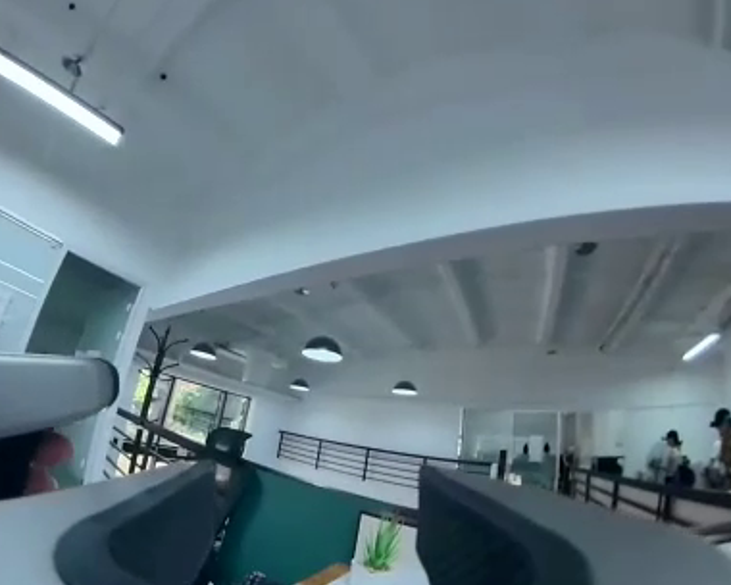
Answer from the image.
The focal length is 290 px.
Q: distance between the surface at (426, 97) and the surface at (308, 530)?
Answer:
8.4 feet
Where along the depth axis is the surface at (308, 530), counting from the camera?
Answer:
2.9 feet
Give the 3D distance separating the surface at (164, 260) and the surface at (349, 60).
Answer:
9.0 feet
